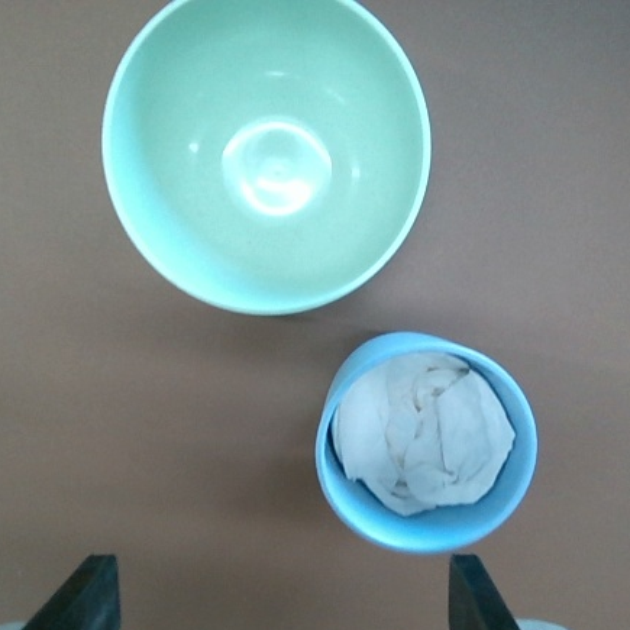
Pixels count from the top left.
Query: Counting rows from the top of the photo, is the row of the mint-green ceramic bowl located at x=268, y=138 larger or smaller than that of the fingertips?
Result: The row number is smaller for the mint-green ceramic bowl located at x=268, y=138.
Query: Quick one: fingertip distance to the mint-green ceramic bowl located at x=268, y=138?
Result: 19.5 cm in a straight line.
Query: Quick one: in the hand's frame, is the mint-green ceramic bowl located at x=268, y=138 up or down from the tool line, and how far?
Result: You'd move 15.5 cm up.
